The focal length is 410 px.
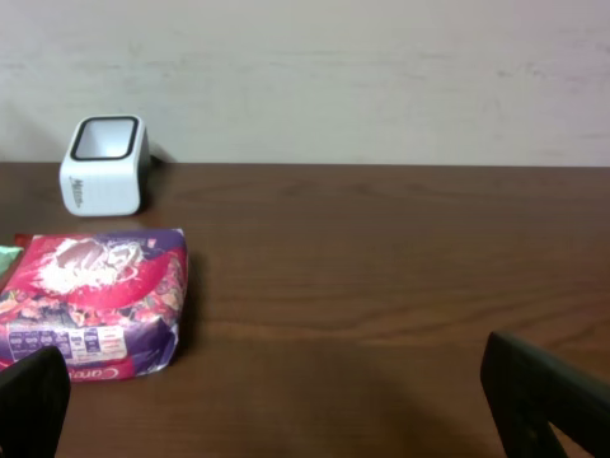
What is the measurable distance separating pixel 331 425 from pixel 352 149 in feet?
1.39

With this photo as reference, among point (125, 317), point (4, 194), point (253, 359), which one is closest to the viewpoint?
point (125, 317)

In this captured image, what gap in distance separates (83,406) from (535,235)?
45.8 cm

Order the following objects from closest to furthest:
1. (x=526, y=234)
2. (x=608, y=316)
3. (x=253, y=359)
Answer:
1. (x=253, y=359)
2. (x=608, y=316)
3. (x=526, y=234)

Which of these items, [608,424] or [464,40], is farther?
[464,40]

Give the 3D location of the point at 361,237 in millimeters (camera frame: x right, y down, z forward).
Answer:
(59, 9, 451)

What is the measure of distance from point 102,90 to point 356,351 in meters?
0.48

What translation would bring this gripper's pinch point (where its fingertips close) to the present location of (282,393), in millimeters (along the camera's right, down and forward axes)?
(-6, 77, 185)

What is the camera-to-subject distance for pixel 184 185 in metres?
0.54

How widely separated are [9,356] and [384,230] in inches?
14.18

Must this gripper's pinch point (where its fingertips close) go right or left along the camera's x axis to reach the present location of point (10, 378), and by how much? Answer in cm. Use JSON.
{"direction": "left", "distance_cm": 4.6}

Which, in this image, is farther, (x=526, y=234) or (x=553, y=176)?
(x=553, y=176)

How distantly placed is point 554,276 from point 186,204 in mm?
397

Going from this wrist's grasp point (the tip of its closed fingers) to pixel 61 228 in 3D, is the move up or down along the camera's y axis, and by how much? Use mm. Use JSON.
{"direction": "up", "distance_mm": 35}

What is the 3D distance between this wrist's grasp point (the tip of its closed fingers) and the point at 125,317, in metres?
0.20

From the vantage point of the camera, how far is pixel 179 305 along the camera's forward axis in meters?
0.28

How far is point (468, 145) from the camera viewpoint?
2.009 feet

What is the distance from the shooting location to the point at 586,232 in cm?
47.8

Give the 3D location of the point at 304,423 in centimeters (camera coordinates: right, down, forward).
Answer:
(-0.1, 12.3, 26.2)

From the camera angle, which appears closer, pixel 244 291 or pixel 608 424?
pixel 608 424

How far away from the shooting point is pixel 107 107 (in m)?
0.56

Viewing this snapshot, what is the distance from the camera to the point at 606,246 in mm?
455

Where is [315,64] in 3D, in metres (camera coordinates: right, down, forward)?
(0.013, -0.215, 0.541)

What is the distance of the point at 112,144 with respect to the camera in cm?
47.4

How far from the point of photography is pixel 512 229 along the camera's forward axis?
0.48m

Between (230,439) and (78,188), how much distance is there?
1.098ft

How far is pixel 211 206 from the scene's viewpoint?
49.4 cm
